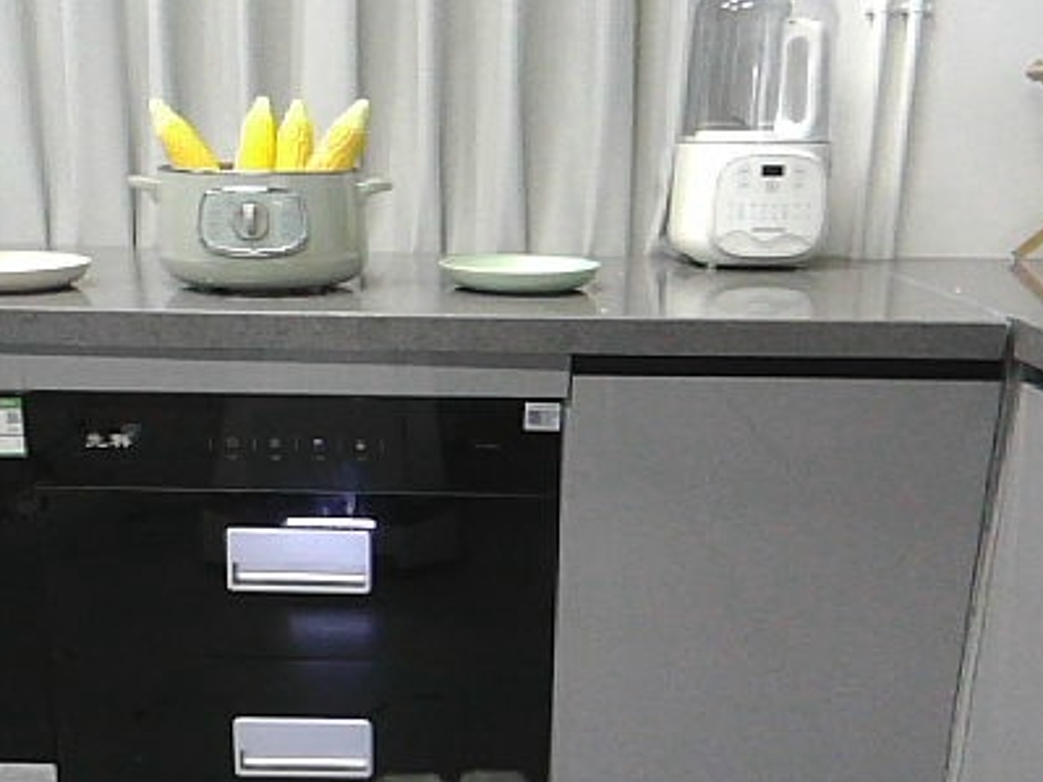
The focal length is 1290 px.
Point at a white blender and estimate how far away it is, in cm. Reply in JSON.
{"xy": [754, 129], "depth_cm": 176.6}
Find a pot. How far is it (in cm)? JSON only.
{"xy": [257, 228], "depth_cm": 142.1}
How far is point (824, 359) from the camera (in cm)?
137.6
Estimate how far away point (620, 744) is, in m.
1.530
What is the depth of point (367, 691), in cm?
151.6
